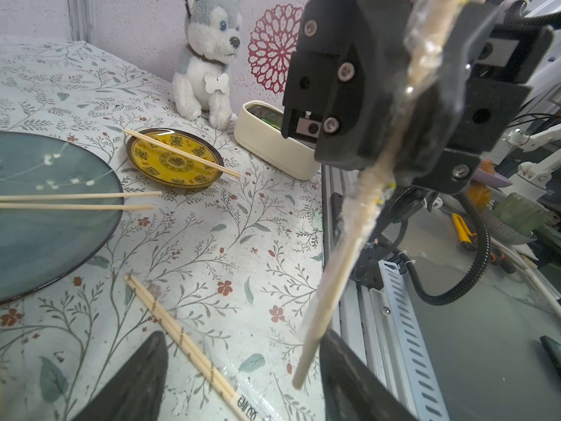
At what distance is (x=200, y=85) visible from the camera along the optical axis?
0.461 metres

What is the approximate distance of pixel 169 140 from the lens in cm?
39.6

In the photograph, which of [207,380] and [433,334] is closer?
[207,380]

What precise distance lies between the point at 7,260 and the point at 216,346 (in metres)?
0.186

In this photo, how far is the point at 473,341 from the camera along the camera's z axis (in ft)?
1.210

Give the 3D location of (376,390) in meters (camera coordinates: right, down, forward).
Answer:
(0.025, 0.044, 0.066)

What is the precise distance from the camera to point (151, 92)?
1.714ft

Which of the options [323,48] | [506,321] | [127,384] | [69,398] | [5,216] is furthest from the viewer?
[506,321]

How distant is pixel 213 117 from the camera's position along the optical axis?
502 millimetres

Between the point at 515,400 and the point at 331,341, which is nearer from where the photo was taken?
the point at 331,341

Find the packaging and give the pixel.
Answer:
(424, 61)

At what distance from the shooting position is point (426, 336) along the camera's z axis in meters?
0.335

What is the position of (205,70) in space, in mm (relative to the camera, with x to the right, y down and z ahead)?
(-149, -260, 449)

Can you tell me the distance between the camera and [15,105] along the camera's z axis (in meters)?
0.309

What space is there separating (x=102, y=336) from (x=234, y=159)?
33.9 cm

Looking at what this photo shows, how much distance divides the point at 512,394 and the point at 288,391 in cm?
30.6

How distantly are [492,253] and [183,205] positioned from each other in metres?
0.641

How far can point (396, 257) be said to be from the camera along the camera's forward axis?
1.406 ft

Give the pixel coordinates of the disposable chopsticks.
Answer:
[333,291]
